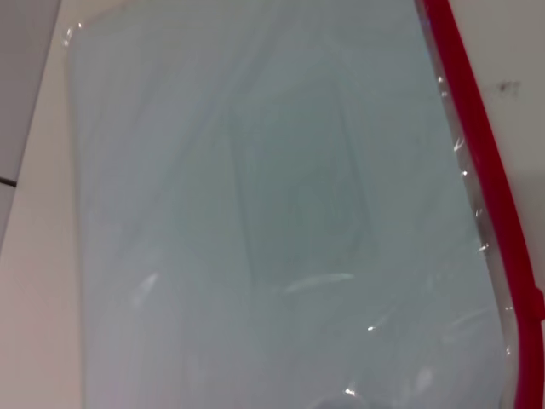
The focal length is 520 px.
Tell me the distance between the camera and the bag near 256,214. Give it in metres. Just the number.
0.264
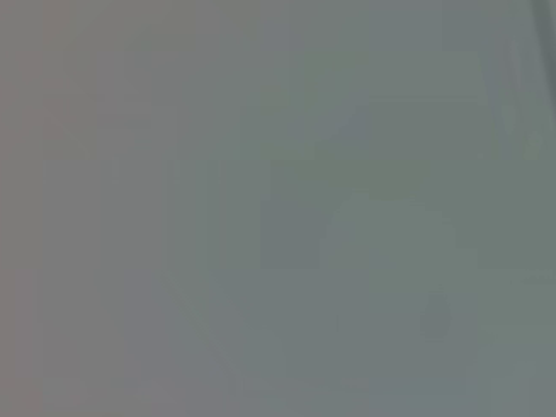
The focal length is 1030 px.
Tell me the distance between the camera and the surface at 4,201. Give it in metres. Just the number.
0.258
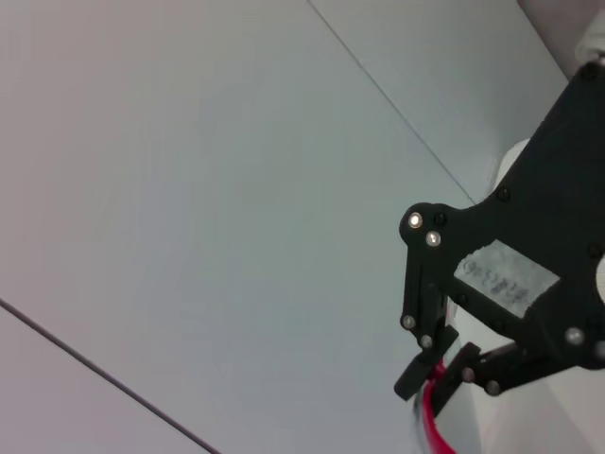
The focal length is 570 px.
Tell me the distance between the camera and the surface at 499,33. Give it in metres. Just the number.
0.758
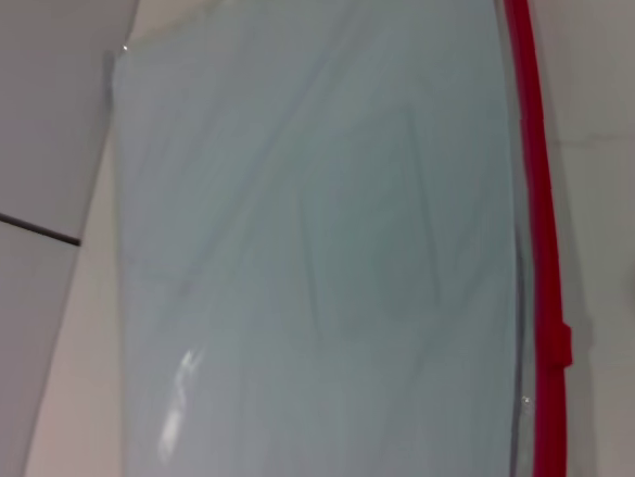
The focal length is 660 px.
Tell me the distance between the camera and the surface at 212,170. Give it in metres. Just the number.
0.337
